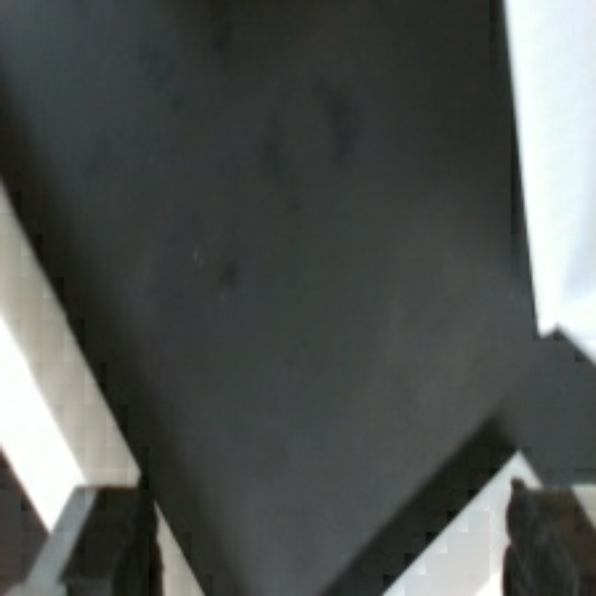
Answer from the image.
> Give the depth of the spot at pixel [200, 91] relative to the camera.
17.2 cm
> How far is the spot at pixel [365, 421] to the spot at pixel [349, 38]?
9.8 cm
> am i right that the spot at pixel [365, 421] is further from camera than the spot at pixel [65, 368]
yep
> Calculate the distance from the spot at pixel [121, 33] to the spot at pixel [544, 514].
16.7 cm
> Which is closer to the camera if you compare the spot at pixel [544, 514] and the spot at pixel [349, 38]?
the spot at pixel [544, 514]
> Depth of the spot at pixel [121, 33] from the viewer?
16.6 cm
